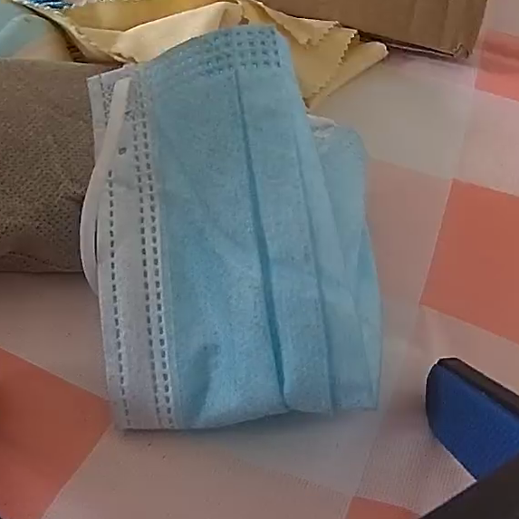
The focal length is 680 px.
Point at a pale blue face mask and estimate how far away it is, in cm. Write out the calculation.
Pixel: (225, 226)
Edge pixels: (205, 36), (245, 419)
Apparent size = √((245 − 205)² + (419 − 36)²) = 385 px
Physical size ≈ 8.2 cm
Depth = focal length × physical size ÷ apparent size = 680 × 8.2 ÷ 385 = 14.5 cm
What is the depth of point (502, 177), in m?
0.209
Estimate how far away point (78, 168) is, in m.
0.168
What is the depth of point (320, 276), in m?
0.134
